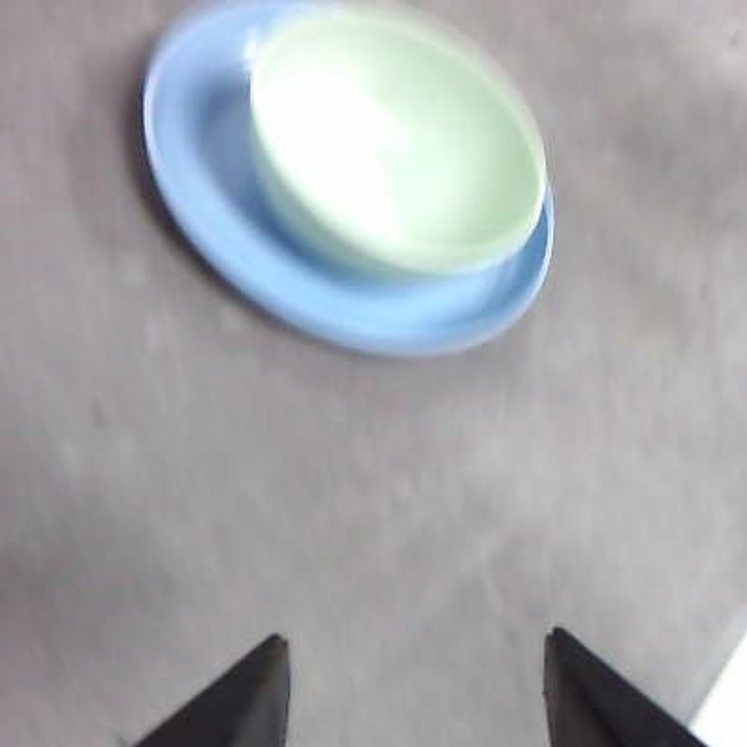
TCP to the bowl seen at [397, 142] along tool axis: 36.4 cm.
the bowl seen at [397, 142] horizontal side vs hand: Left.
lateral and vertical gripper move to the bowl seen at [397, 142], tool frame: Left by 1.3 cm; up by 6.7 cm.
